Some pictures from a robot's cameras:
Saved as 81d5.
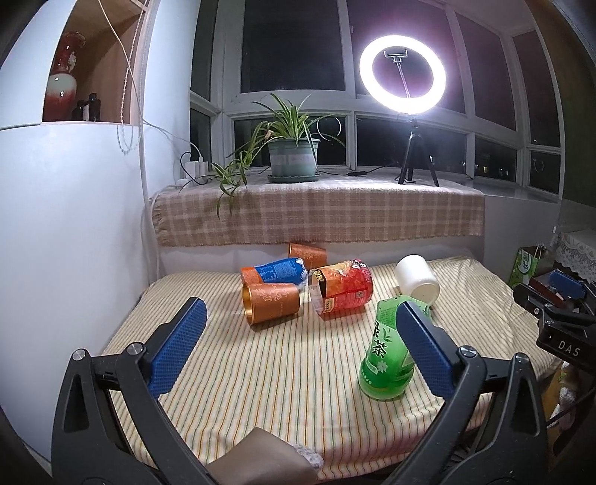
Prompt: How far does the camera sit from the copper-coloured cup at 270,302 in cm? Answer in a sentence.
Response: The depth of the copper-coloured cup at 270,302 is 34.2 centimeters.

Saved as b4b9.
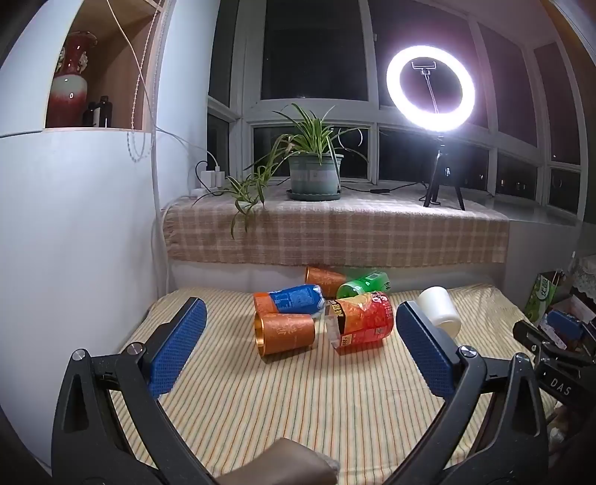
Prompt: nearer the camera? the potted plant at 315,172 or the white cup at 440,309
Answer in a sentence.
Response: In the comparison between the potted plant at 315,172 and the white cup at 440,309, the closer to the camera is the white cup.

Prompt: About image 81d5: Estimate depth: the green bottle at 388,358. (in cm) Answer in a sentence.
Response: The green bottle at 388,358 appears at a camera distance of 19.2 centimeters.

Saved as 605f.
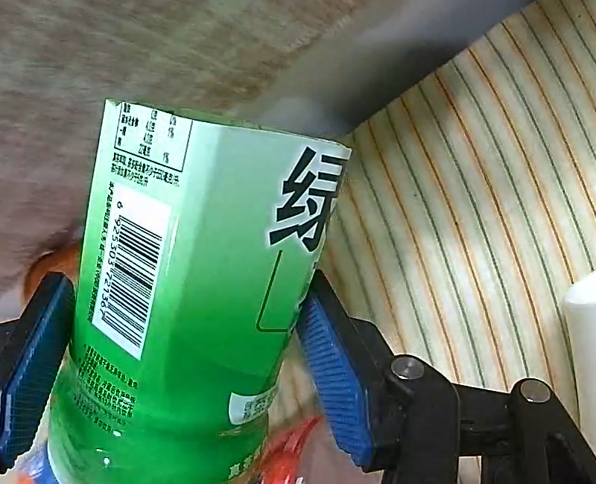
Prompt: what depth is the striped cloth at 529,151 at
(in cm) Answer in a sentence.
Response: The range from the camera to the striped cloth at 529,151 is 18.0 centimeters.

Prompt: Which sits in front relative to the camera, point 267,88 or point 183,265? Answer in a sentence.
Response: Depth-wise, of point 267,88 and point 183,265, the nearer is point 183,265.

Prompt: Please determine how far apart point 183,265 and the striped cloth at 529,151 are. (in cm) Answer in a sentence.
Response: Going straight from point 183,265 to the striped cloth at 529,151 covers 16.1 centimeters.

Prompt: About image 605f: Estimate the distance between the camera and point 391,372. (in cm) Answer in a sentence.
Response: Relative to the camera, point 391,372 sits at a depth of 8.7 centimeters.

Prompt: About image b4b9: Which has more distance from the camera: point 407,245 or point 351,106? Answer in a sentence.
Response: Between point 407,245 and point 351,106, the one that lies farther from the camera is point 351,106.

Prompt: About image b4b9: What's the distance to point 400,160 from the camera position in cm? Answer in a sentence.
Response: Relative to the camera, point 400,160 sits at a depth of 115.0 centimeters.

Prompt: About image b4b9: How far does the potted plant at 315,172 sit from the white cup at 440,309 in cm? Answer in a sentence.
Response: Taking depth into account, the white cup at 440,309 and the potted plant at 315,172 are 40.8 centimeters apart.

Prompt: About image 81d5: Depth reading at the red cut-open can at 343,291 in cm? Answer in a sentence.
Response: From where the picture was taken, the red cut-open can at 343,291 is about 35.3 centimeters away.

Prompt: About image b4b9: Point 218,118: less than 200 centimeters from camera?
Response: yes

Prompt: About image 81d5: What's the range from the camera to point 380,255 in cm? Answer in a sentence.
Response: The camera depth at point 380,255 is 55.7 centimeters.

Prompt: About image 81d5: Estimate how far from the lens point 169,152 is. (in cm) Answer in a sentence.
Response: Measured from the camera, point 169,152 is 59.5 centimeters away.

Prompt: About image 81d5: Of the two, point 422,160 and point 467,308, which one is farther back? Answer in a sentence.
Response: Between point 422,160 and point 467,308, the one lying at greater depth is point 422,160.

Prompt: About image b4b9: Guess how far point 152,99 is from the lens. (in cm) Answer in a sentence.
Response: From the lens, point 152,99 is about 40.1 centimeters away.

